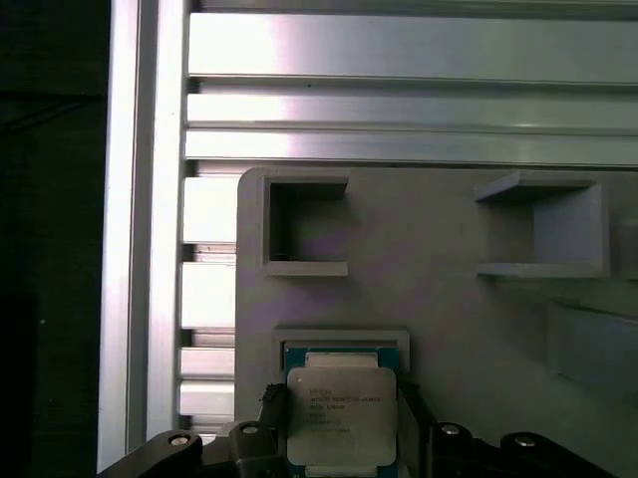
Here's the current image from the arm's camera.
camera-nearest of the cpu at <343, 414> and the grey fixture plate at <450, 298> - The cpu.
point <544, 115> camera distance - 18.8 centimetres.
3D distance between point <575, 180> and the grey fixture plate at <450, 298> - 6.8 centimetres.
